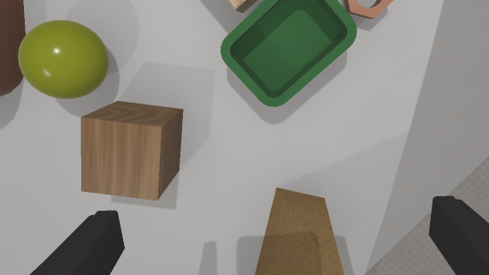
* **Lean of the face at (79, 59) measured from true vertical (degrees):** 41
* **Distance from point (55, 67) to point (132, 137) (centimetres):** 6.7
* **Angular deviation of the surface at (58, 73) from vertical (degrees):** 67
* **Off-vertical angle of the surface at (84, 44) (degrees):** 27
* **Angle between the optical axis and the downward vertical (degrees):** 19
